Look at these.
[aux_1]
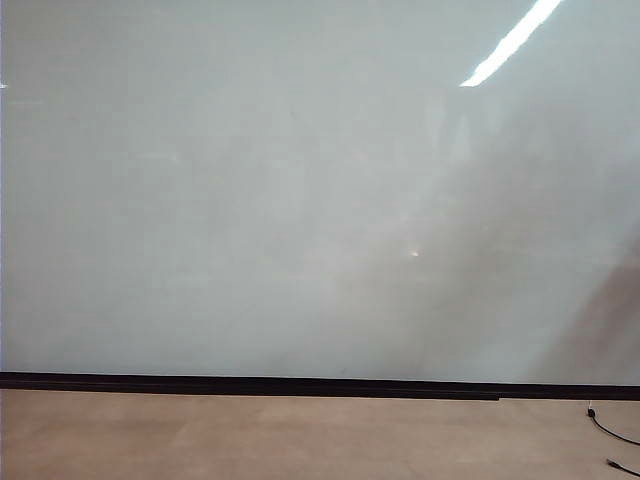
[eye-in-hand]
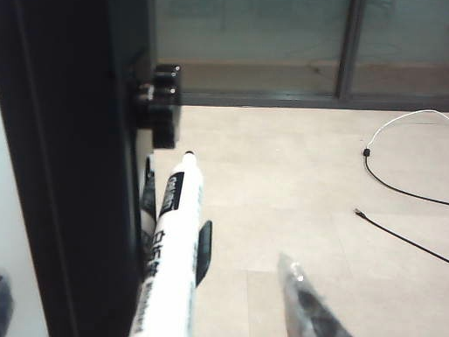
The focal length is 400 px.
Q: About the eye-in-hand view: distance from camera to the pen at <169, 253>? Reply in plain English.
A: 118 mm, roughly.
